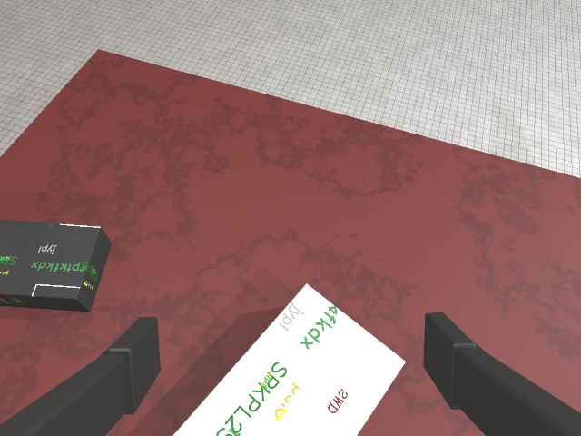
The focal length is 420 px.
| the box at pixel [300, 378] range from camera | 35.7 centimetres. |
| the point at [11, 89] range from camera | 146.7 centimetres. |
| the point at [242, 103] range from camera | 60.2 centimetres. |
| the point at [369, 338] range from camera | 37.7 centimetres. |
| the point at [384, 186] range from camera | 53.6 centimetres. |
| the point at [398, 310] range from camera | 45.1 centimetres. |
